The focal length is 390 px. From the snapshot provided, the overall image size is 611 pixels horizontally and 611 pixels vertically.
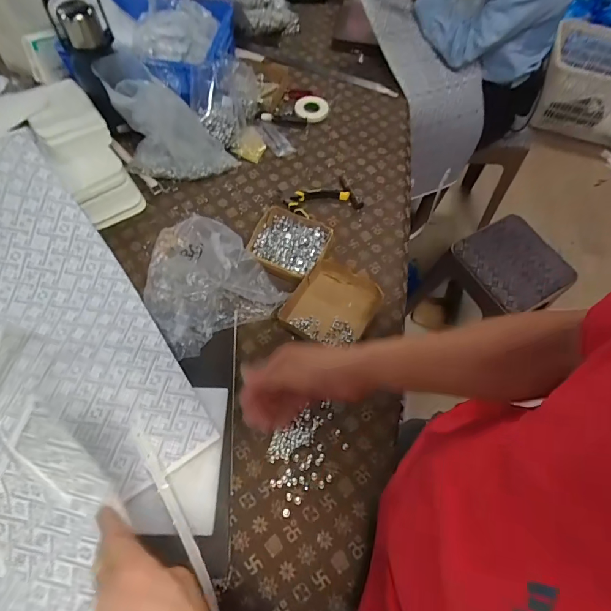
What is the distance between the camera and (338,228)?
78.1 centimetres

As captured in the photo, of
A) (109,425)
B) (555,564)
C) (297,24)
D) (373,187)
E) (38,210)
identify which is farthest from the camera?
(297,24)

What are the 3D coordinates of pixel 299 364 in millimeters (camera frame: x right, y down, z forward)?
(-7, 68, 449)

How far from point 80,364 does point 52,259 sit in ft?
0.669

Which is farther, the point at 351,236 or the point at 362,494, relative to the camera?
the point at 351,236

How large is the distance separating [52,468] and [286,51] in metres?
1.099

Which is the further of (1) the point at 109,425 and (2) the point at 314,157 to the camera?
(2) the point at 314,157

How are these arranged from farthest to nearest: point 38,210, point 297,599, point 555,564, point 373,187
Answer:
point 373,187 > point 38,210 > point 297,599 > point 555,564

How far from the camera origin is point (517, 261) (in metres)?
1.083

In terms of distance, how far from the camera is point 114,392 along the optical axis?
1.965 ft

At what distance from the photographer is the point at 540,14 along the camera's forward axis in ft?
2.969

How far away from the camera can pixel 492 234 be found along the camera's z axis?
3.591 feet

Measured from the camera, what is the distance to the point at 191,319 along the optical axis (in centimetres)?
64.8

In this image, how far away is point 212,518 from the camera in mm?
532

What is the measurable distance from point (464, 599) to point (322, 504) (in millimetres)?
314

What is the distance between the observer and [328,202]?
0.811m

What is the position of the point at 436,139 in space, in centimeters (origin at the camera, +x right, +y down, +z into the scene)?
(37.1, -47.0, 110.1)

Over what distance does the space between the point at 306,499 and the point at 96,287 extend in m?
0.499

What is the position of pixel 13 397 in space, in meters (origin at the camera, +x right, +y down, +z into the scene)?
(-0.442, 0.139, 0.587)

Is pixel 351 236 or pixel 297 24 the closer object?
pixel 351 236

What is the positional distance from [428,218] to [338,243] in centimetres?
114.1

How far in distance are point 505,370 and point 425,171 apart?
101.4 centimetres

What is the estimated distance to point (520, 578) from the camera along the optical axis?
0.742 ft
